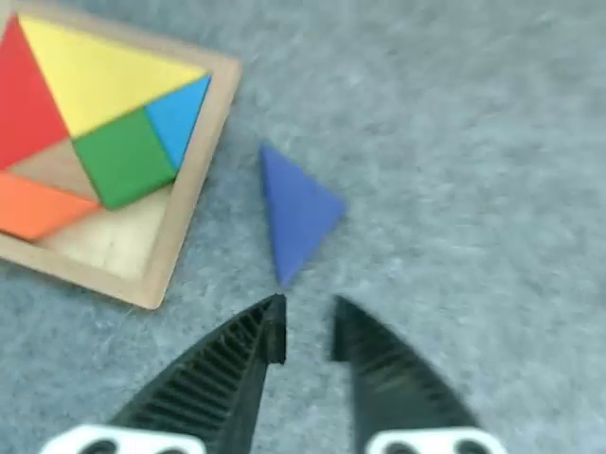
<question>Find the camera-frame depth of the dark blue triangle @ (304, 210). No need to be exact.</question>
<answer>189 millimeters</answer>
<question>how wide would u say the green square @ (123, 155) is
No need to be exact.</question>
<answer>34 millimeters</answer>
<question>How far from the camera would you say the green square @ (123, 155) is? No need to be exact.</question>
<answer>193 millimeters</answer>
